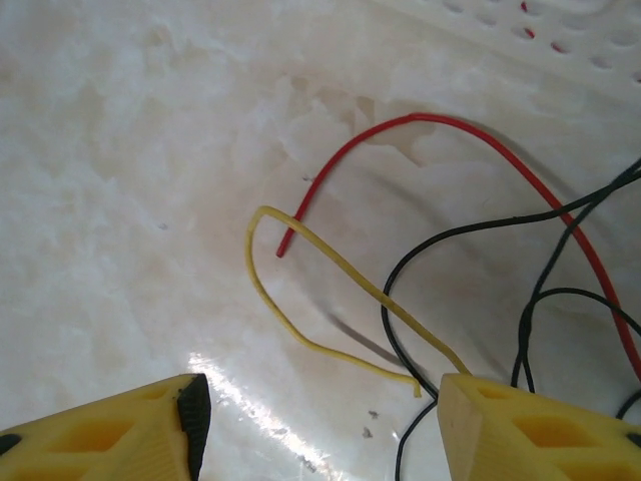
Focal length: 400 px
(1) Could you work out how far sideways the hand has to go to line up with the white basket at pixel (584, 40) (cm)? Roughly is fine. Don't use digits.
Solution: Right nine centimetres.
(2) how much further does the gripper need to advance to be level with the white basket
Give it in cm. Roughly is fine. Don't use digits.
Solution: Eight centimetres.
